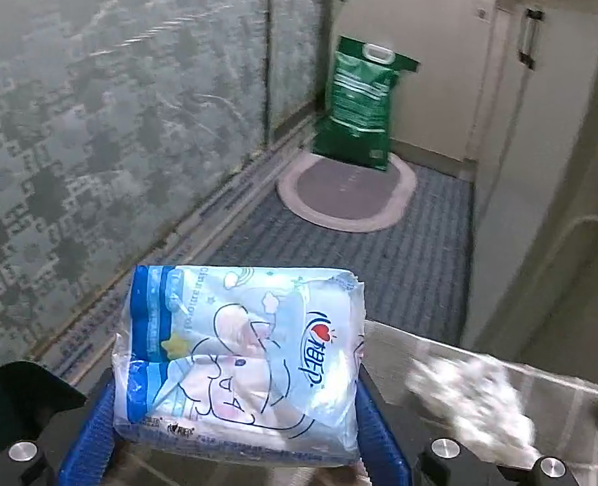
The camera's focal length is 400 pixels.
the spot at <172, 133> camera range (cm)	66.5
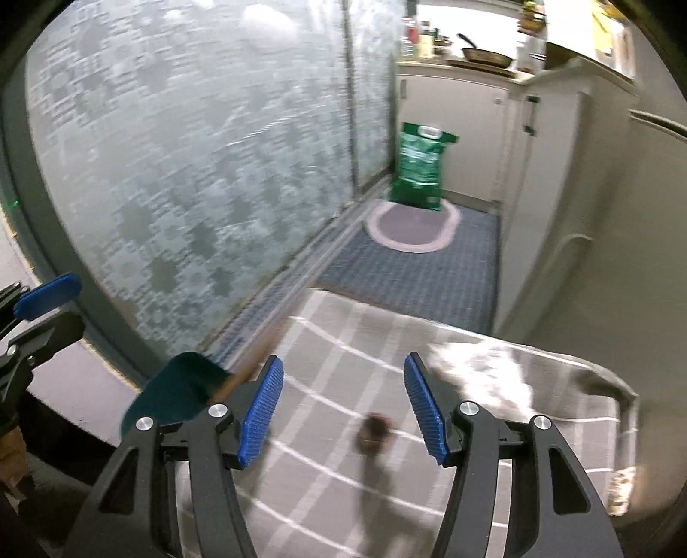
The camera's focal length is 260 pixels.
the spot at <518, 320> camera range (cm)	49.1
